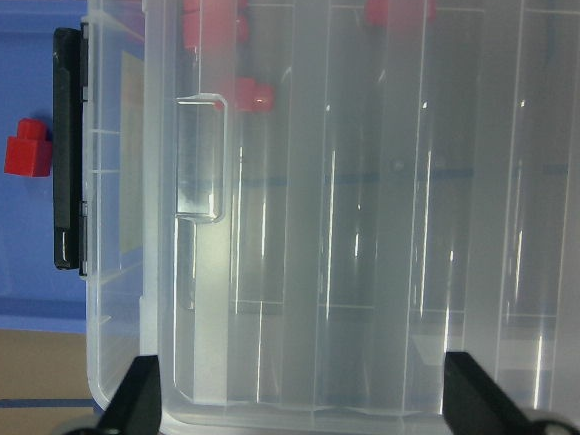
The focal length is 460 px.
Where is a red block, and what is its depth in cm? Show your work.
Location: (27, 159)
Endpoints: (26, 176), (32, 119)
Size in the image = √((32 - 26)² + (176 - 119)²) = 57 px
Actual size ≈ 5.6 cm
Depth = focal length · actual size / size in the image = 460 · 5.6 / 57 = 45.2 cm
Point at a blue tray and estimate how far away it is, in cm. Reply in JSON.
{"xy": [1, 282], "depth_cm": 49.1}
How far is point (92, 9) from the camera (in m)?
0.29
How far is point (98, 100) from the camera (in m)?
0.30
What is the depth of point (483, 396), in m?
0.12
